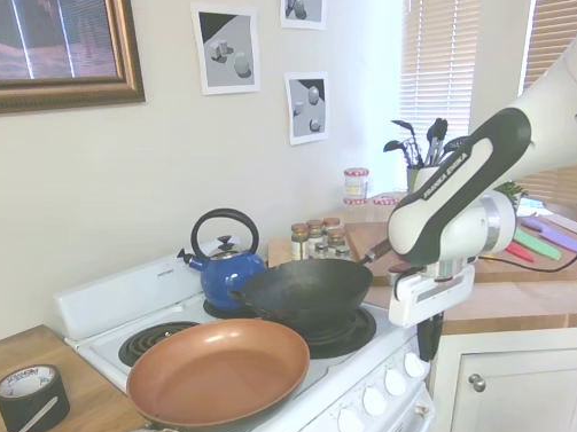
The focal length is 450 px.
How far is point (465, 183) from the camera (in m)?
0.52
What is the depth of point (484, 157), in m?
0.49
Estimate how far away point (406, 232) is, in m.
0.61
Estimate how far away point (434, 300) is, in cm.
75.9
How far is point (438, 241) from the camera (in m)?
0.59
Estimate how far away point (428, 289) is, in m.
0.75
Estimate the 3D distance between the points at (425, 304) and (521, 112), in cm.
35.8
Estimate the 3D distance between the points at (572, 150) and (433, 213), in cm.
15.9
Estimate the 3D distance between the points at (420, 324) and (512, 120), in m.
0.42
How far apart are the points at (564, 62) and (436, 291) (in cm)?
40.5
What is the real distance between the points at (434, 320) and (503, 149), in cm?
38.4
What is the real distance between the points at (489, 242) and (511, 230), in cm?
3.4
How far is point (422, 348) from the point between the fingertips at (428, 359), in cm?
2.7
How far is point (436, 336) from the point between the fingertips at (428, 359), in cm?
5.1
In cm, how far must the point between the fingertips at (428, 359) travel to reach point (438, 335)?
5.2
